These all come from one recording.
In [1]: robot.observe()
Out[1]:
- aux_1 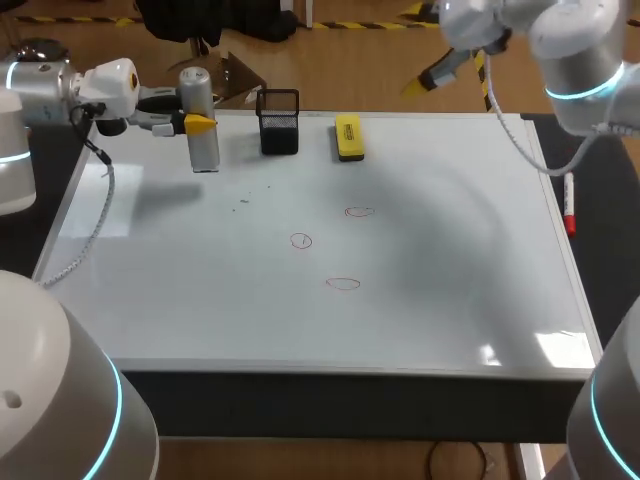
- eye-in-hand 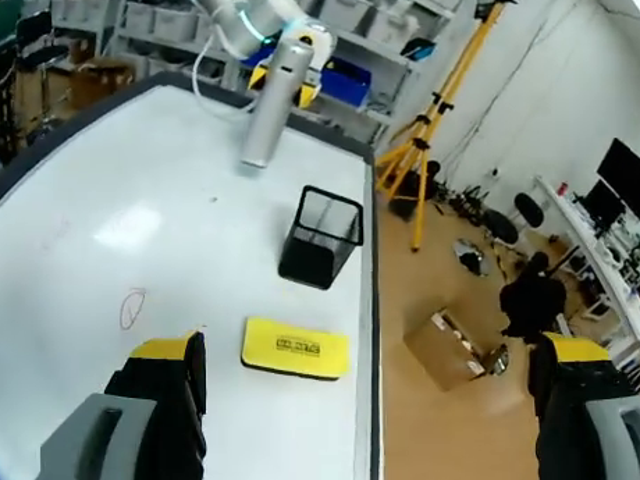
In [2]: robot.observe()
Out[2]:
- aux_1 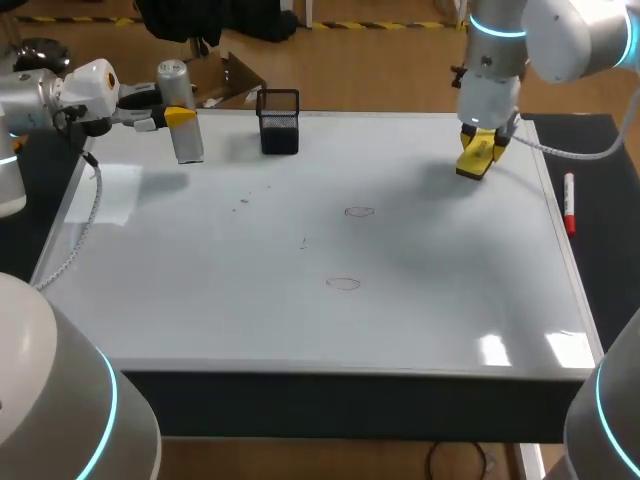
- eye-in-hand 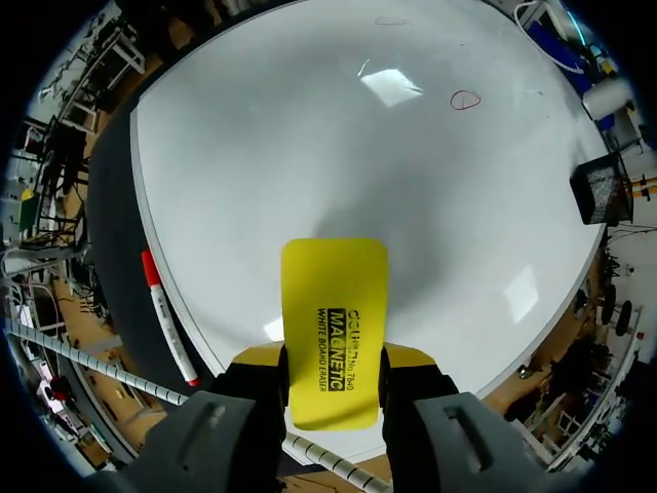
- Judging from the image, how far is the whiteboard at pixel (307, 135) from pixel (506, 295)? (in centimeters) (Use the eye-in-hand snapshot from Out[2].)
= 22.4
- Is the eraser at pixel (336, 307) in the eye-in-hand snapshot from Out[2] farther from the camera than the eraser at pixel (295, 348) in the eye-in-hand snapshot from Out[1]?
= no
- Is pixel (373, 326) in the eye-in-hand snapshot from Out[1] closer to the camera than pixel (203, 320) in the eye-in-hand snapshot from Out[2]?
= no
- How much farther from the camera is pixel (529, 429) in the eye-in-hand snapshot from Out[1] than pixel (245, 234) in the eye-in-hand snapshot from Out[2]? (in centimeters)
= 89.9
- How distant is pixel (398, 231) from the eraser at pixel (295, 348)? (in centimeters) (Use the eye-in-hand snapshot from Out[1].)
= 170.8
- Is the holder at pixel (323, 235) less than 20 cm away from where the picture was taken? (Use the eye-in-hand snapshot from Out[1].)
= no
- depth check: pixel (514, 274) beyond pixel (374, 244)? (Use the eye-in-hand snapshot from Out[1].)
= yes
